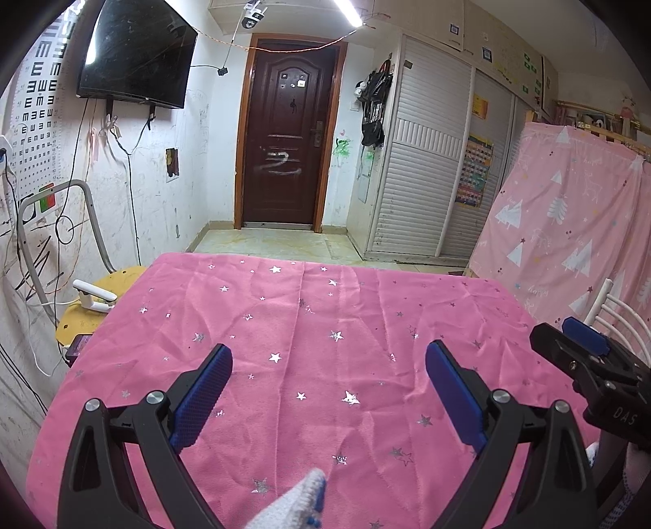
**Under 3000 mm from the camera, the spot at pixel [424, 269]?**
Yes.

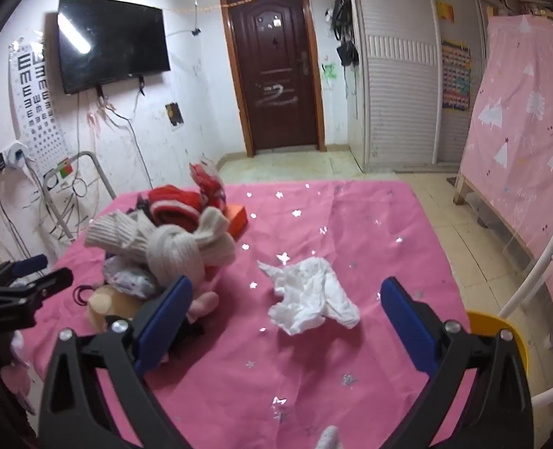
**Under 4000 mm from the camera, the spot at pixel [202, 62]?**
Yes.

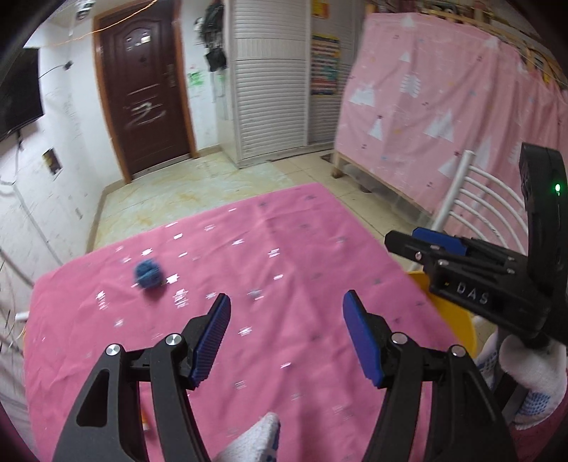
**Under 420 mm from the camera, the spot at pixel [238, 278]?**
Yes.

